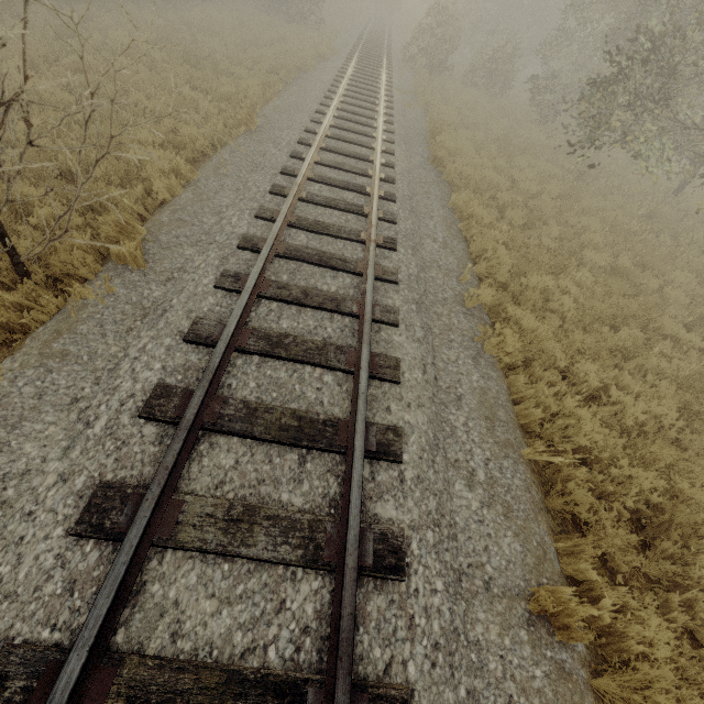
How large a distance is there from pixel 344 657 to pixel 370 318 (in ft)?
10.8

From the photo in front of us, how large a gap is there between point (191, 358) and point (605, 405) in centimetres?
623

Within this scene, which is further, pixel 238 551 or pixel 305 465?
pixel 305 465

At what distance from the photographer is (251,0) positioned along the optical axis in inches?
1049

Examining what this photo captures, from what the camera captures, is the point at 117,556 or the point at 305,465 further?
the point at 305,465

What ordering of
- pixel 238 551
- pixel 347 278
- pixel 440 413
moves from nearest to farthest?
pixel 238 551
pixel 440 413
pixel 347 278

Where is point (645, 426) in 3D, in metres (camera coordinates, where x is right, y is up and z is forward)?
(4.36, -1.10, 5.24)

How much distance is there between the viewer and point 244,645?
234 cm

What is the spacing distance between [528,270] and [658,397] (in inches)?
123

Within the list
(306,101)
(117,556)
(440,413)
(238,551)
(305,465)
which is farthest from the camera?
(306,101)

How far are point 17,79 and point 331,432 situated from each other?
11787 mm

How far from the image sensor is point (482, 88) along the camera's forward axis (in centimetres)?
2152

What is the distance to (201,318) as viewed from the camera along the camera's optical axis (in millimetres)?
4117

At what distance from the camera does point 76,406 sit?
3324 millimetres

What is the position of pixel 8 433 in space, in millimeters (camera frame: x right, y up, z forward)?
(-2970, -708, 3041)

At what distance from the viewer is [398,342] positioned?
4.64m

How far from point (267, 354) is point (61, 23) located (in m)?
15.7

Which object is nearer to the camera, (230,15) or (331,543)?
(331,543)

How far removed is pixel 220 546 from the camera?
264cm

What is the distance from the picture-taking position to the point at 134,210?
612 centimetres

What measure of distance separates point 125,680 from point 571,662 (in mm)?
3249

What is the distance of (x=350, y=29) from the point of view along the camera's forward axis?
2936cm

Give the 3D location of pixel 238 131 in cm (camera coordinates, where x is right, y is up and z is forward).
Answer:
(-279, 541, 864)
